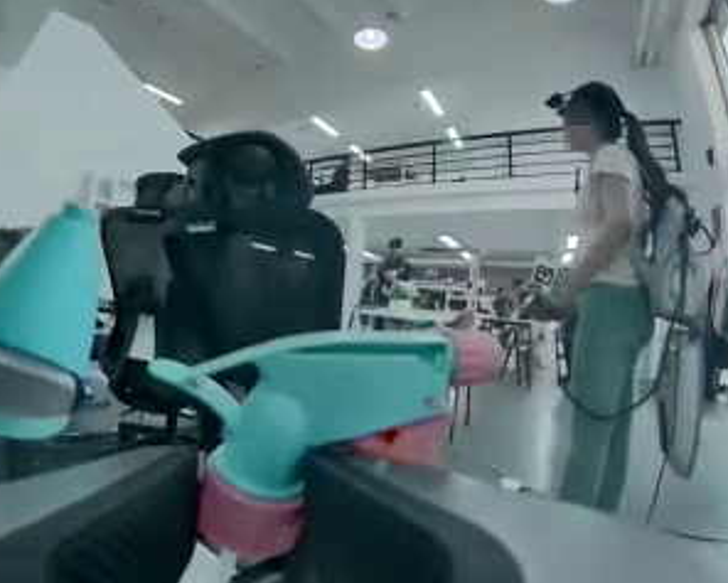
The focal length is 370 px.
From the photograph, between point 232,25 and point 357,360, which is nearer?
point 357,360

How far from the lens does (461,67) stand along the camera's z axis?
495.0 centimetres

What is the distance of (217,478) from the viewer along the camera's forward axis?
97 mm

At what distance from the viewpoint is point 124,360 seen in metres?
1.130

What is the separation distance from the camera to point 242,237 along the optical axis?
2.121 ft

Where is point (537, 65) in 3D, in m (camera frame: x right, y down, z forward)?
(2.506, -2.940, 4.591)

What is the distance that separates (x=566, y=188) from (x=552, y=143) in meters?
0.624

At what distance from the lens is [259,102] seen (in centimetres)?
575.8

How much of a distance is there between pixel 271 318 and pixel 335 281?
17.6 cm

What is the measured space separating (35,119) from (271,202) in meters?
3.150

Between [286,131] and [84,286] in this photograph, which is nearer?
[84,286]

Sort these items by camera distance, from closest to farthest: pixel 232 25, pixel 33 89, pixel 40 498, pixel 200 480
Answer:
pixel 40 498
pixel 200 480
pixel 33 89
pixel 232 25

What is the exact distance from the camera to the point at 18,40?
1.476 metres

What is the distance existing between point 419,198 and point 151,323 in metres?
4.690

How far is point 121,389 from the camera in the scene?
1.133 metres

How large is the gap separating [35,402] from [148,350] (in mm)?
1211

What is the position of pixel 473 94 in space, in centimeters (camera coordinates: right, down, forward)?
(170.1, -277.4, 512.0)

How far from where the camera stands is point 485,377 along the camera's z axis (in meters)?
0.122

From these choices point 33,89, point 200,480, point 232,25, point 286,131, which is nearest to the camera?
point 200,480

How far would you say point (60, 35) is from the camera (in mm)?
2150

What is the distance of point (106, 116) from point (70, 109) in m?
0.419

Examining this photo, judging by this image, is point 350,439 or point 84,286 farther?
point 84,286

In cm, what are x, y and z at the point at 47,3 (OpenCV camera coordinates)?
(-171.4, -171.6, 126.0)
